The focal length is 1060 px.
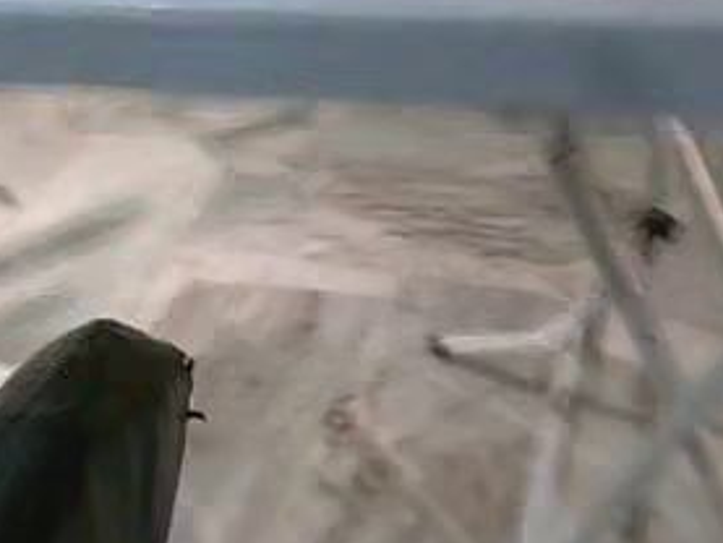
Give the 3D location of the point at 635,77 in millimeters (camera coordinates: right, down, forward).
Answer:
(102, -72, 396)

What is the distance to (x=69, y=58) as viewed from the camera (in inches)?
18.86

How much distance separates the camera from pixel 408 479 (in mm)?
1170

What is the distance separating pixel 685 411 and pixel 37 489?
69.5cm

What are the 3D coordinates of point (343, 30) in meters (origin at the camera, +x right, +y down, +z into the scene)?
(-0.007, -0.094, 0.422)

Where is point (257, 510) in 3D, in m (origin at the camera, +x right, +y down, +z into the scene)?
(-0.113, 0.259, 1.151)

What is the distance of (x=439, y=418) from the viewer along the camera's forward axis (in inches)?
49.07

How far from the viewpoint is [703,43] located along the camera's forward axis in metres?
0.384

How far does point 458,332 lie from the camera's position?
1.380 m

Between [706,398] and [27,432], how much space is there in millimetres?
687

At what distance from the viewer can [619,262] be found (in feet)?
2.372

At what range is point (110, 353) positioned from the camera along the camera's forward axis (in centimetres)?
8.7

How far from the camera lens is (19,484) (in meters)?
0.068

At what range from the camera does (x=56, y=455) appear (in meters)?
0.073
